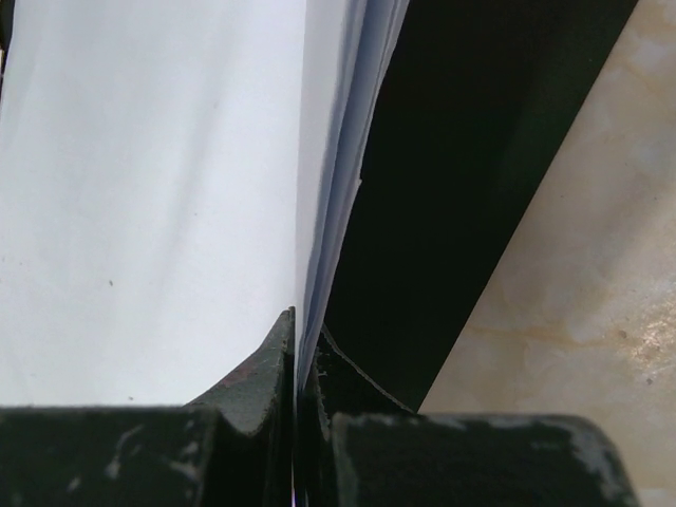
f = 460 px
From the viewpoint of this photo, the surface at (x=57, y=149) is 20.0 centimetres away.
The real-world distance between the surface at (x=417, y=206) and the surface at (x=597, y=37) is approximately 5.9 centimetres.
Of the surface at (x=575, y=404) and the surface at (x=270, y=152), the one in front from the camera's view is the surface at (x=575, y=404).
